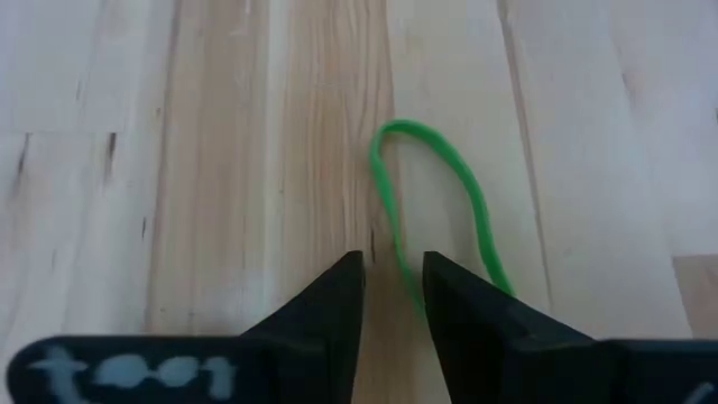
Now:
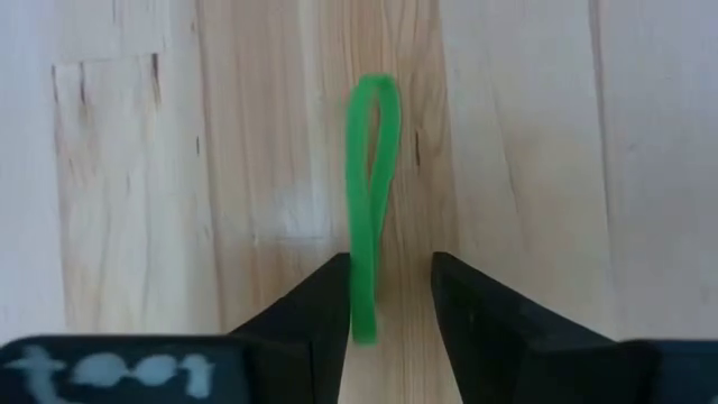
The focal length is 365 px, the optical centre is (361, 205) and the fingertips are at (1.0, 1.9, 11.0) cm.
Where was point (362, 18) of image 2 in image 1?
[326, 126]
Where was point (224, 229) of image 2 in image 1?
[158, 319]
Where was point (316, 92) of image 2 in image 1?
[276, 186]
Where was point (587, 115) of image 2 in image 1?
[527, 223]
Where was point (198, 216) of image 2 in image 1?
[130, 300]
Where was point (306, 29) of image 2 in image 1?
[272, 129]
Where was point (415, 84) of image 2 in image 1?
[372, 190]
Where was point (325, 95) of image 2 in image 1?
[284, 190]
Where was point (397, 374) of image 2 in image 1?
out of view
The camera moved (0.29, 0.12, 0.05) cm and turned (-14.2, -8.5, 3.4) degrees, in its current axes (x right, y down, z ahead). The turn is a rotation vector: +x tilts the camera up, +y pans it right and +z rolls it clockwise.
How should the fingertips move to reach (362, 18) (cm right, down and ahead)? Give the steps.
Same point in image 1: (326, 126)
Lens distortion: small, but the parallax is too slight for a reliable depth
Depth ≈ 11.3 cm
Right of the camera = (x − centre x) × depth / focal length = (362 − 361) × 11.3 / 365 = 0.0 cm
Down from the camera = (y − centre y) × depth / focal length = (18 − 205) × 11.3 / 365 = -5.8 cm
From the fingertips = (right, down, depth) − fingertips = (0.0, -5.8, 11.3) − (1.0, 1.9, 11.0) = (-1.0, -7.7, 0.3) cm
Is that point where the fingertips would close? no
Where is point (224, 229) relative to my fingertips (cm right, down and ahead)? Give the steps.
Same point in image 1: (158, 319)
Lens distortion: small, but the parallax is too slight for a reliable depth
Depth ≈ 11.6 cm
Right of the camera = (x − centre x) × depth / focal length = (224 − 361) × 11.6 / 365 = -4.4 cm
Down from the camera = (y − centre y) × depth / focal length = (229 − 205) × 11.6 / 365 = 0.8 cm
From the fingertips = (right, down, depth) − fingertips = (-4.4, 0.8, 11.6) − (1.0, 1.9, 11.0) = (-5.4, -1.1, 0.6) cm
Is that point where the fingertips would close? no
